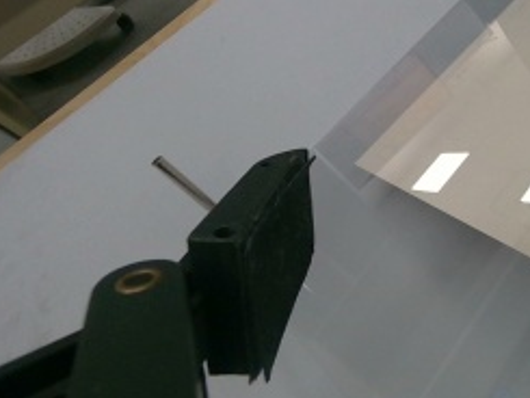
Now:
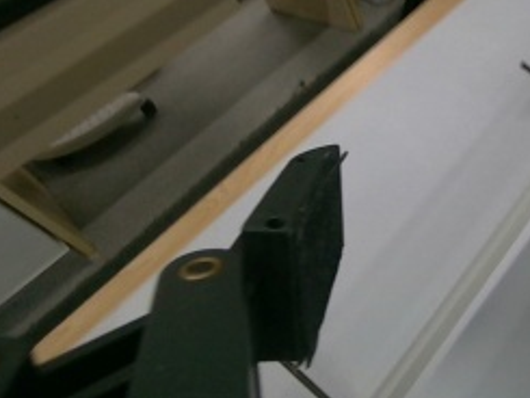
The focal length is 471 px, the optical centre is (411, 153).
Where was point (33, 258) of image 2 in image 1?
hidden
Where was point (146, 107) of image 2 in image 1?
[122, 21]
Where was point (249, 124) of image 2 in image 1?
hidden
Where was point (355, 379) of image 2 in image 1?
hidden
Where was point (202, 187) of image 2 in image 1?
hidden
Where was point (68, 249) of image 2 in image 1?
hidden
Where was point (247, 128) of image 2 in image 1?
hidden
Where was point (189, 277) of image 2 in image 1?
on the gripper
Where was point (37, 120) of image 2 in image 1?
out of view
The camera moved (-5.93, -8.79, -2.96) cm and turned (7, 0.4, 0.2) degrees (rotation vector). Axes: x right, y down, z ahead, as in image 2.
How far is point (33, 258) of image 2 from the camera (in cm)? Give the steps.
Same point in image 1: hidden, so can't triangulate
Depth ≈ 120.1 cm
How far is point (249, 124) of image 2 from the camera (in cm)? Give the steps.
Same point in image 1: hidden, so can't triangulate
Depth ≈ 154.8 cm
